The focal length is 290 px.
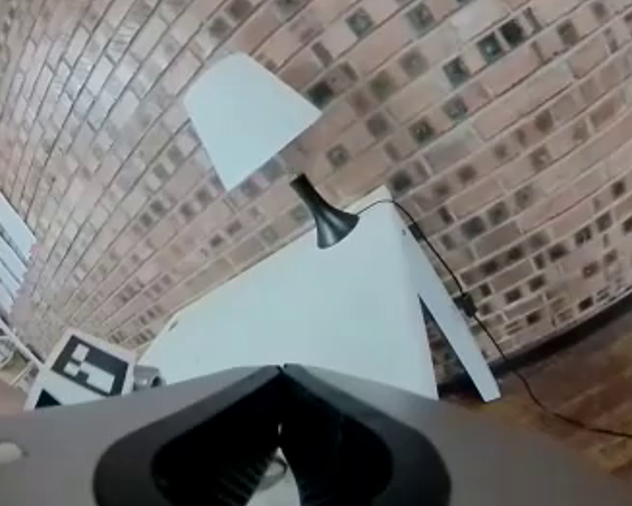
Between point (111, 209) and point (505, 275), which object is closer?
point (505, 275)

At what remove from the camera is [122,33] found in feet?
1.59

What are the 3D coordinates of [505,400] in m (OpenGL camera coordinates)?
(0.579, -0.452, -0.779)

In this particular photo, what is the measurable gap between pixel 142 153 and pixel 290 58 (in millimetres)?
452

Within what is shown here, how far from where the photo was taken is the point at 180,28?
0.48 m

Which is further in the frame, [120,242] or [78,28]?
[120,242]

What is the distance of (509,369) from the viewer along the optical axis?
2.711 feet

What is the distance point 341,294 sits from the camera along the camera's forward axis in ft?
1.28

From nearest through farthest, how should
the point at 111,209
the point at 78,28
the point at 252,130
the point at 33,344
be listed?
the point at 252,130 < the point at 78,28 < the point at 111,209 < the point at 33,344

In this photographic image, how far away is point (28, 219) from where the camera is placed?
2.831ft

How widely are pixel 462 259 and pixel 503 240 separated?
0.344ft

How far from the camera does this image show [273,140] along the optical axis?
0.39 m

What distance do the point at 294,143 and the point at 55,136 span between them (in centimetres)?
77.7

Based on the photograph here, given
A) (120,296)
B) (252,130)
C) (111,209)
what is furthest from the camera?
(120,296)

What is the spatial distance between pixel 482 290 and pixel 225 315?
24.84 inches

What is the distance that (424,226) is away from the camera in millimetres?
646

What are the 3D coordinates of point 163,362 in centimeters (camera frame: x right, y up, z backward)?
(-35.6, -26.8, -62.0)

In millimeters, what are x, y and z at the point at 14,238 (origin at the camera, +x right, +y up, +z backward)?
(-1395, 35, -944)

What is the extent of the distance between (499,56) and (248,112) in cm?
48.4

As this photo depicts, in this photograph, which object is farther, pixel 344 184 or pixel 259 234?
pixel 259 234

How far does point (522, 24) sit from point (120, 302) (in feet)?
4.72

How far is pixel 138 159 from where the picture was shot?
0.66 meters

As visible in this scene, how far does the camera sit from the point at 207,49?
1.642 ft
